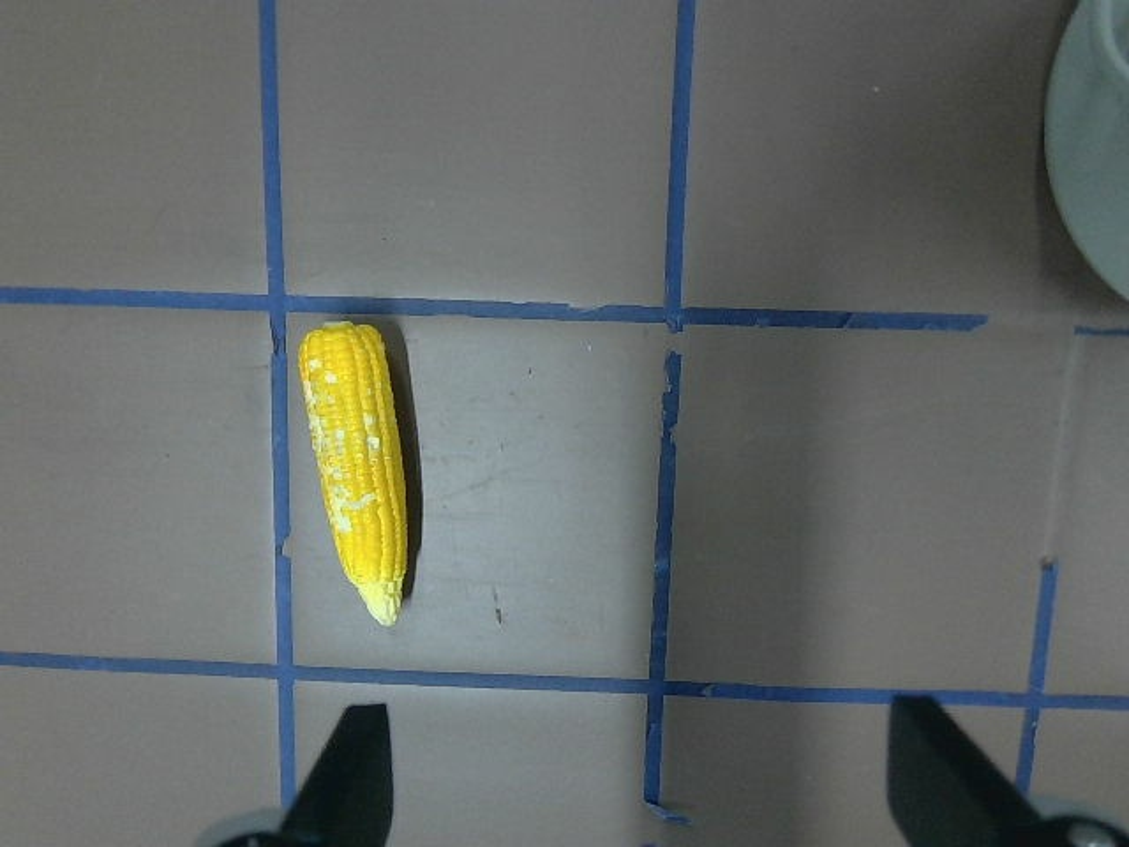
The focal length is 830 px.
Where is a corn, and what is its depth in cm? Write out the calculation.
Position in the image: (343, 362)
Edge pixels: (336, 324), (385, 625)
Apparent span = √((385 − 336)² + (625 − 324)²) = 305 px
Actual span ≈ 18.1 cm
Distance = focal length × actual span ÷ apparent span = 830 × 18.1 ÷ 305 = 49.3 cm
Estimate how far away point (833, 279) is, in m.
0.476
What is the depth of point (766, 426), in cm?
49.3
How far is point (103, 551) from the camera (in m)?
0.518
